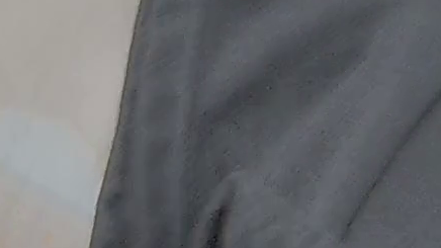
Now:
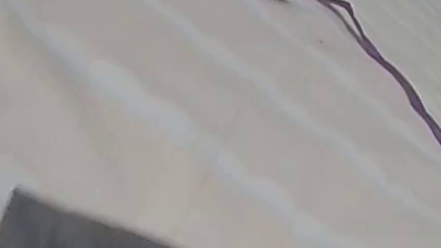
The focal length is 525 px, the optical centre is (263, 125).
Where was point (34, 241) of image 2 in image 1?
out of view
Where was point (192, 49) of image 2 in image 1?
out of view
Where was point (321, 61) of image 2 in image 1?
out of view
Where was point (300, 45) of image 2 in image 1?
out of view
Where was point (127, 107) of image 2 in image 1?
out of view
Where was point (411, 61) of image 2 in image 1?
out of view
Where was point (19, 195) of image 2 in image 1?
out of view
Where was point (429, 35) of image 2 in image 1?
out of view
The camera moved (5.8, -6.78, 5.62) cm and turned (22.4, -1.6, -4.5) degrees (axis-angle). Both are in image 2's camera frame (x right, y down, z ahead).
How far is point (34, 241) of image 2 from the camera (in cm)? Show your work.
Same point in image 1: out of view, so can't triangulate
Depth ≈ 14.0 cm
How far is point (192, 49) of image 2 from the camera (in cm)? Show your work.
Same point in image 1: out of view, so can't triangulate
Depth ≈ 27.6 cm
